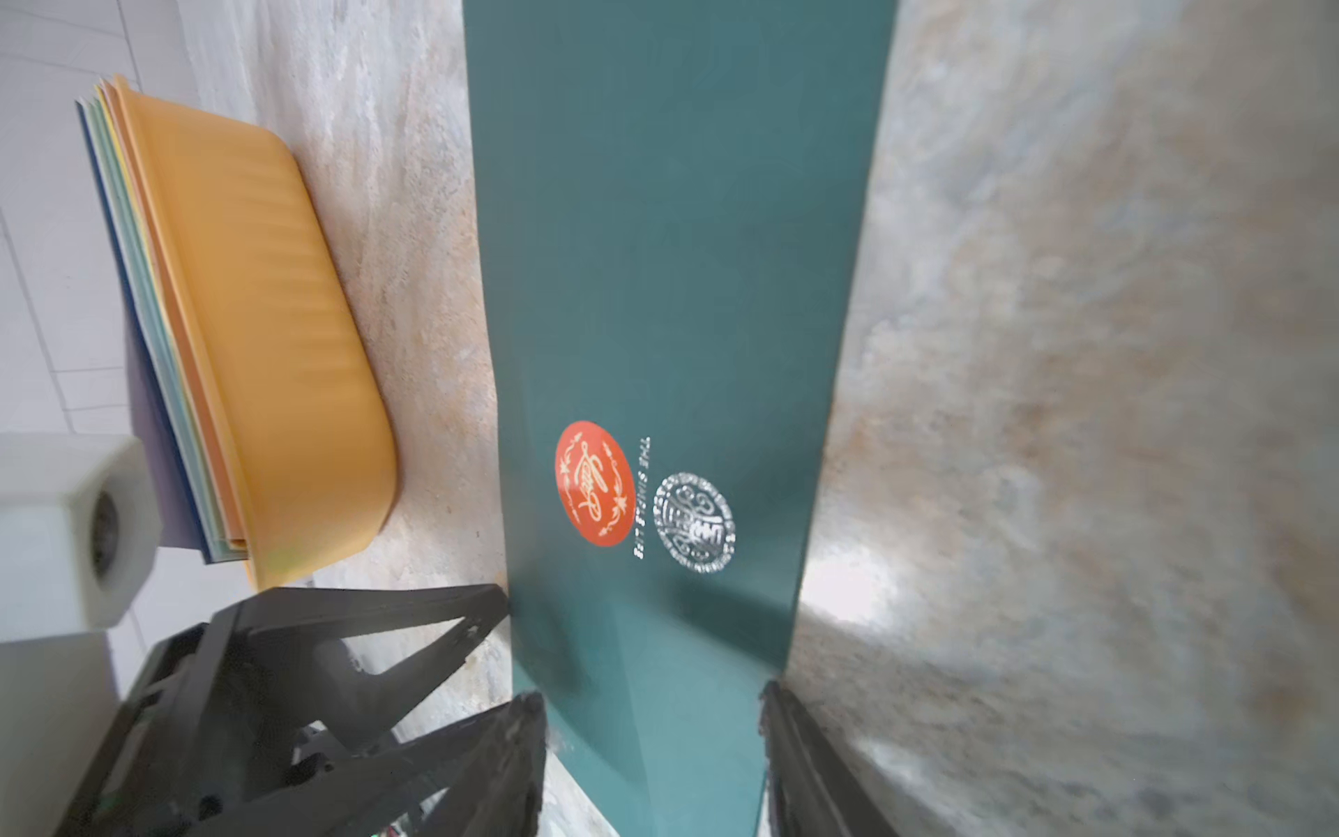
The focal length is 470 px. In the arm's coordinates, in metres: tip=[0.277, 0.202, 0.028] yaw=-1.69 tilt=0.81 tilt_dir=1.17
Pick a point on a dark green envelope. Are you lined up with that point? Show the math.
Dark green envelope: pixel (676, 126)
Spot straight below the gripper: (709, 663)
Offset right in the picture ≈ -0.010 m
Offset up in the picture ≈ 0.103 m
Picture right, in the arm's axes = (cos(yaw), sin(yaw)) = (cos(-1.69), sin(-1.69)) = (-0.119, -0.993)
Picture up, in the arm's axes = (-sin(yaw), cos(yaw)) = (0.993, -0.119)
Move = offset right * picture right + offset up * picture up = -0.010 * (-0.119, -0.993) + 0.103 * (0.993, -0.119) = (0.103, -0.002) m
Goal = tip + move = (0.277, 0.202) + (0.103, -0.002) = (0.380, 0.200) m
Length of the move = sqrt(0.103^2 + (-0.002)^2) = 0.103 m
Lined up (within 0.02 m)? 0.103 >= 0.02, so no
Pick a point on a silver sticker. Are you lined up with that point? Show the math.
Silver sticker: pixel (694, 521)
Spot straight below the gripper: (709, 663)
Offset right in the picture ≈ -0.006 m
Offset up in the picture ≈ 0.032 m
Picture right, in the arm's axes = (cos(yaw), sin(yaw)) = (cos(-1.69), sin(-1.69)) = (-0.119, -0.993)
Picture up, in the arm's axes = (-sin(yaw), cos(yaw)) = (0.993, -0.119)
Move = offset right * picture right + offset up * picture up = -0.006 * (-0.119, -0.993) + 0.032 * (0.993, -0.119) = (0.032, 0.002) m
Goal = tip + move = (0.277, 0.202) + (0.032, 0.002) = (0.309, 0.204) m
Length of the move = sqrt(0.032^2 + 0.002^2) = 0.032 m
Lined up (within 0.02 m)? 0.032 >= 0.02, so no
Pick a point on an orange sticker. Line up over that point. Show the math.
Orange sticker: pixel (593, 472)
Spot straight below the gripper: (709, 663)
Offset right in the picture ≈ -0.041 m
Offset up in the picture ≈ 0.033 m
Picture right, in the arm's axes = (cos(yaw), sin(yaw)) = (cos(-1.69), sin(-1.69)) = (-0.119, -0.993)
Picture up, in the arm's axes = (-sin(yaw), cos(yaw)) = (0.993, -0.119)
Move = offset right * picture right + offset up * picture up = -0.041 * (-0.119, -0.993) + 0.033 * (0.993, -0.119) = (0.038, 0.037) m
Goal = tip + move = (0.277, 0.202) + (0.038, 0.037) = (0.315, 0.239) m
Length of the move = sqrt(0.038^2 + 0.037^2) = 0.053 m
Lined up before the move (within 0.02 m)? 0.053 >= 0.02, so no
